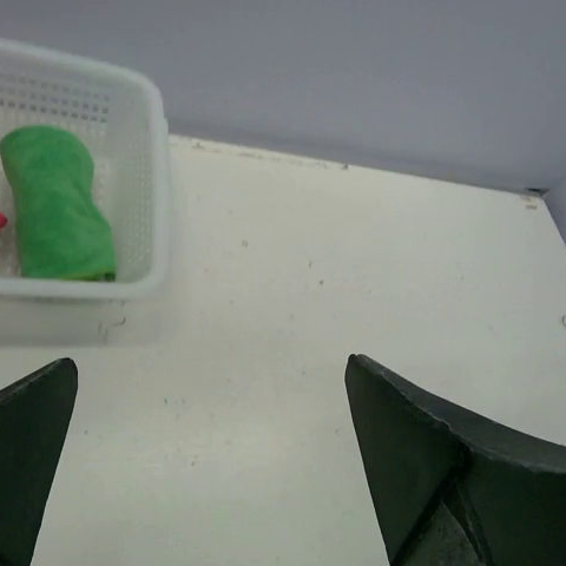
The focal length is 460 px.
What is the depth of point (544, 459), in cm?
6.7
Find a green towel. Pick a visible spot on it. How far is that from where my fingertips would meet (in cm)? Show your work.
Where the fingertips would meet: at (212, 362), depth ≈ 14.8 cm
Green towel: at (63, 235), depth ≈ 39.4 cm
Ahead = object depth - fingertip depth = 39.4 - 14.8 = 24.6 cm
Right of the fingertips ≈ -14.2 cm
Down from the fingertips ≈ -6.9 cm
Total distance = √(ahead² + right² + down²) = √(24.6² + (-14.2)² + (-6.9)²) = 29.2 cm
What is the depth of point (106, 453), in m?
0.40
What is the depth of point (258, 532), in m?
0.42
